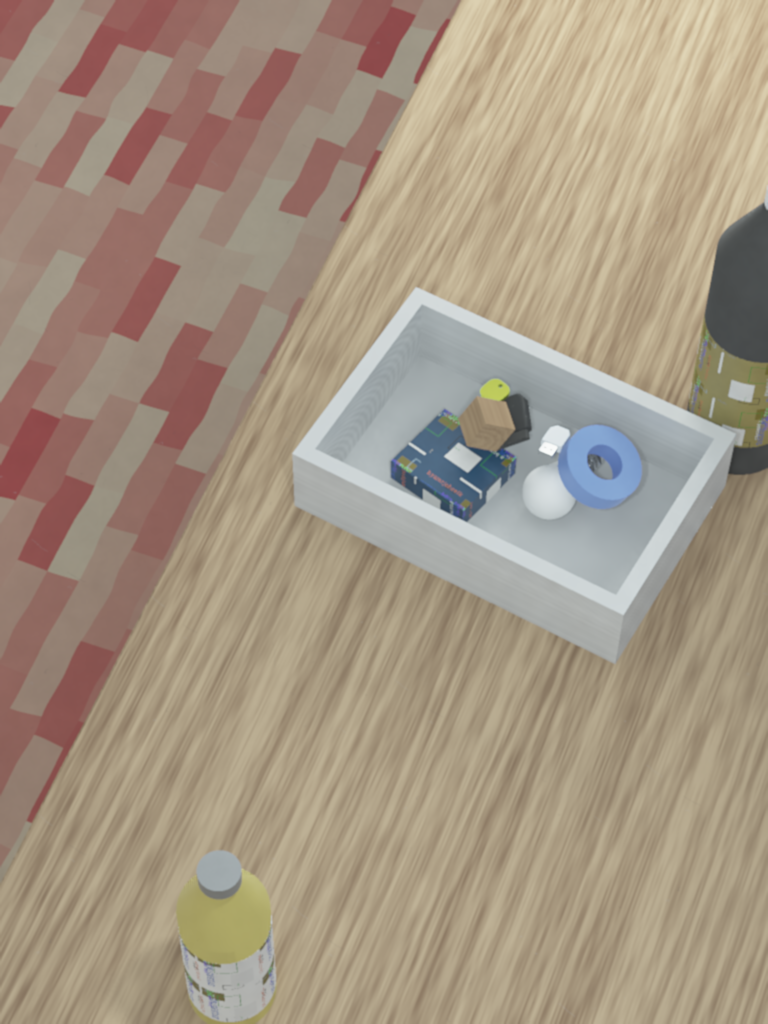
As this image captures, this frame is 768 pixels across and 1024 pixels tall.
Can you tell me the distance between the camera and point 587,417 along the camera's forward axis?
81.35 inches

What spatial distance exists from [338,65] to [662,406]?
170.7cm

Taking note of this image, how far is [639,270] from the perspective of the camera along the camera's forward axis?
2189 millimetres

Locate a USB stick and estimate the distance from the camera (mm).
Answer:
(554, 441), 2007 mm

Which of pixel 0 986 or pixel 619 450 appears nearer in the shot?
pixel 0 986

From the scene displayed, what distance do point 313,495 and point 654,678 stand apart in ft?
1.035

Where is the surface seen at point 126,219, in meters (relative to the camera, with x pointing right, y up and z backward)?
(-0.359, 0.408, -3.429)

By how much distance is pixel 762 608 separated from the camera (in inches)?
78.44

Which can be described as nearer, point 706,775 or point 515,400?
point 706,775

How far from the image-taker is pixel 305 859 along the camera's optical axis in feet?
6.120

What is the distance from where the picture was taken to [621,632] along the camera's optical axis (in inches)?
75.82

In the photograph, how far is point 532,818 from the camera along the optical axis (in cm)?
188.6

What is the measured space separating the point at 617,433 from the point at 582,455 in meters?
0.041

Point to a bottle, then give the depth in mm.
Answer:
(227, 942), 1670 mm

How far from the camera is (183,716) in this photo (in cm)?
193.4

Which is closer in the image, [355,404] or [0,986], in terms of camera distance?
[0,986]

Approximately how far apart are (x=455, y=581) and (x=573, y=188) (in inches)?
17.42

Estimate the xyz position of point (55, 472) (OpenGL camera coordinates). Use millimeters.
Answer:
(-426, 51, -3189)

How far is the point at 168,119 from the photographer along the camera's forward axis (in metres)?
3.534
